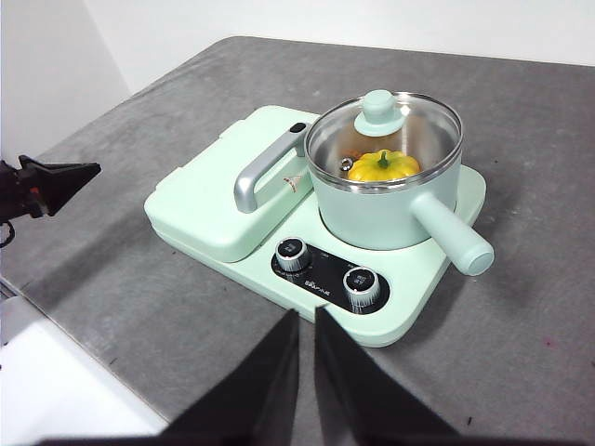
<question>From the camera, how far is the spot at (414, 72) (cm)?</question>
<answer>79 centimetres.</answer>
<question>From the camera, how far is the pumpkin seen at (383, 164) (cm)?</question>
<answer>44 centimetres.</answer>
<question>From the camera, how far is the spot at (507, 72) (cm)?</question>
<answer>72 centimetres.</answer>
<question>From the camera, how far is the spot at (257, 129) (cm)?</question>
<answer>59 centimetres.</answer>
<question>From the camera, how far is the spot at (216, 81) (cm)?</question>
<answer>94 centimetres.</answer>
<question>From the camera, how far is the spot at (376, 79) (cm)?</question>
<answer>80 centimetres.</answer>
